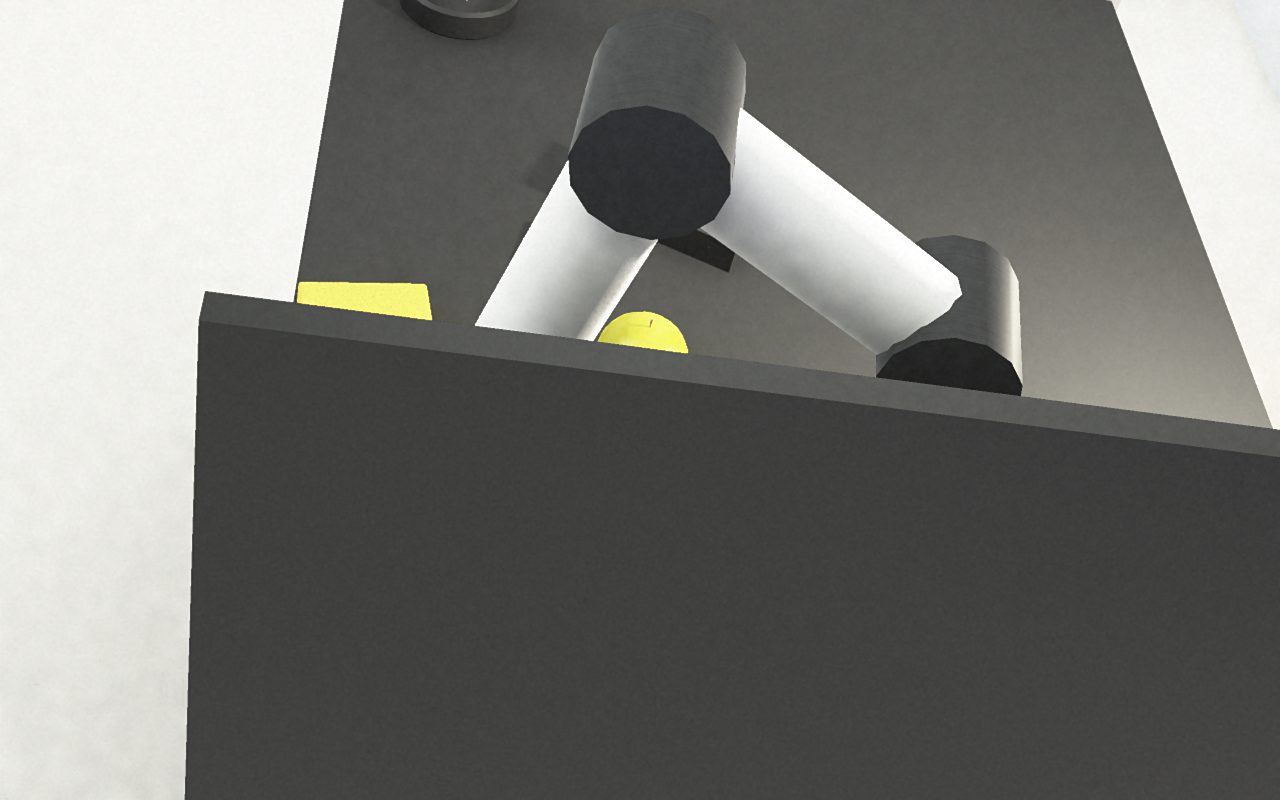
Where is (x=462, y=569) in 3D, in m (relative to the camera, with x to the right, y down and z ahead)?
(-0.095, 0.091, 0.929)

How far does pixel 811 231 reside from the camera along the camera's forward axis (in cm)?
97.5

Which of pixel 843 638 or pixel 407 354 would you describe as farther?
pixel 843 638

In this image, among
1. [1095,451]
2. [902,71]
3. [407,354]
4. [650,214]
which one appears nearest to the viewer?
[407,354]

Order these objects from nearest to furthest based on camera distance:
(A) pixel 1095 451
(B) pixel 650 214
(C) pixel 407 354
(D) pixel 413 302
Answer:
(C) pixel 407 354
(A) pixel 1095 451
(B) pixel 650 214
(D) pixel 413 302

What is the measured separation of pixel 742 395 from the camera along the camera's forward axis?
32.92 inches

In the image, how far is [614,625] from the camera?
38.15 inches

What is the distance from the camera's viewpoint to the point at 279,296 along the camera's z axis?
265.2 cm

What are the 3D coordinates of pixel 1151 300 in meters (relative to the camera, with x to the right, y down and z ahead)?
(0.533, -0.104, 1.800)

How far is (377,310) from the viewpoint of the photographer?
1518mm

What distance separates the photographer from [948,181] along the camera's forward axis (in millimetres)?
1871

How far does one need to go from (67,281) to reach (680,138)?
189.7cm

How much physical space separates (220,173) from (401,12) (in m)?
1.03

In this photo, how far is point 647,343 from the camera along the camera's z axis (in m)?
1.49

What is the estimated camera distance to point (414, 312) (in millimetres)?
1525

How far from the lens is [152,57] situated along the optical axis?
2.99 meters

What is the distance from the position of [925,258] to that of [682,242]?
0.68 m

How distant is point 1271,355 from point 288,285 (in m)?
1.70

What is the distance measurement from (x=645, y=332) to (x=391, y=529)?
624mm

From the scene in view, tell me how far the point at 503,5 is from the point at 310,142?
3.696ft

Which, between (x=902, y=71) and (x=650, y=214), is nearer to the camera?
(x=650, y=214)

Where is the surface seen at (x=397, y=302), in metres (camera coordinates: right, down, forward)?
(-0.215, -0.086, 1.530)
